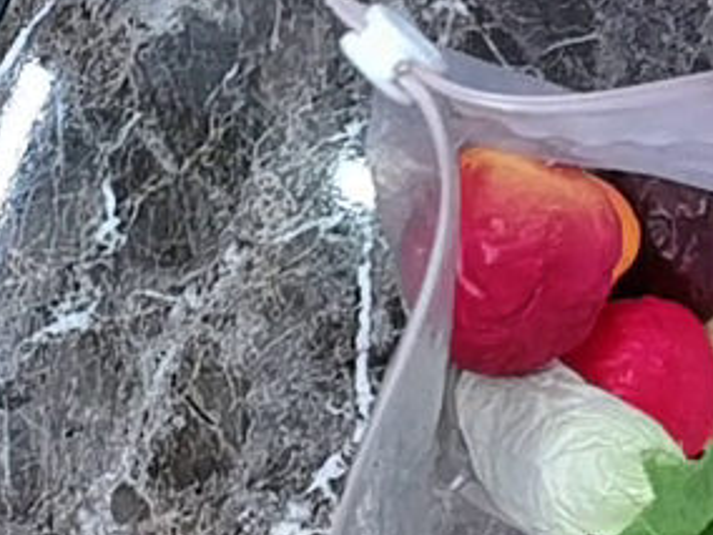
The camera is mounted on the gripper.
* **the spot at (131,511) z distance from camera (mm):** 332
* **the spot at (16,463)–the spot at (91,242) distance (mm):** 98
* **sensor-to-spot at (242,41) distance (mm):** 386
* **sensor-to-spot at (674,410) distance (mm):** 307
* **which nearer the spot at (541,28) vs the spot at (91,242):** spot at (91,242)
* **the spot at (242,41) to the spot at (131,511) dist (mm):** 214
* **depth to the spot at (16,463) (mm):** 325
